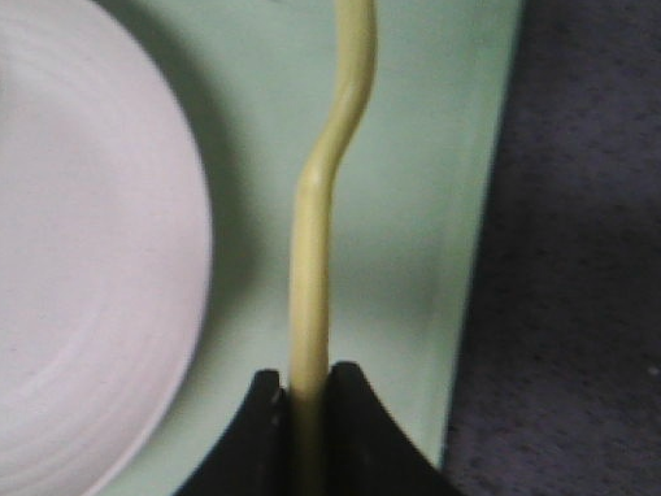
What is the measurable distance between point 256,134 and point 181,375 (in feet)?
0.279

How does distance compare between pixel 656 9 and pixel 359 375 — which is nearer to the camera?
pixel 359 375

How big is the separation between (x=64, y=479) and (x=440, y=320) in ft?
0.434

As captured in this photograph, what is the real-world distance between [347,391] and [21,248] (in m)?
0.161

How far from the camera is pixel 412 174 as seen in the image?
218mm

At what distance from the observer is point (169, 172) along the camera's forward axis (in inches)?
8.13

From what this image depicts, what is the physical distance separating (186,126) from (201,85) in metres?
0.035

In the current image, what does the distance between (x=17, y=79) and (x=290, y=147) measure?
0.318 feet

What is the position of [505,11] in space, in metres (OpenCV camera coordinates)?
(0.057, -0.077, 0.210)

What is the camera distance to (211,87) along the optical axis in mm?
221

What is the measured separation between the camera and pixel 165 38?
22.1 centimetres

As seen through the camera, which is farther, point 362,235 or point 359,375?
point 362,235

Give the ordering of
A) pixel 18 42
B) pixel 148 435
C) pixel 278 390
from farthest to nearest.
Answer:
pixel 18 42, pixel 148 435, pixel 278 390

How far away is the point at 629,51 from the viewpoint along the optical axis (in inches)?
8.61

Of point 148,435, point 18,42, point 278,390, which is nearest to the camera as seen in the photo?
point 278,390

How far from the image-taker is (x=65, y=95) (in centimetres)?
21.7

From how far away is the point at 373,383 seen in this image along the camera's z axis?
0.219 metres

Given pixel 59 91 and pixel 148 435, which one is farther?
pixel 59 91

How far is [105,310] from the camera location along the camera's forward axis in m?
0.218

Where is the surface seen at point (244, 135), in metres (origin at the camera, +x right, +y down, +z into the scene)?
(-0.030, -0.039, 0.220)

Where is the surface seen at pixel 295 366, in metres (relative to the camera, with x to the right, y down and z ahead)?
(-0.006, 0.020, 0.107)

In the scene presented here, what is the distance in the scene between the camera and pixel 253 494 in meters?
0.075

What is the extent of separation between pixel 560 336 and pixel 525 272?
2.4cm
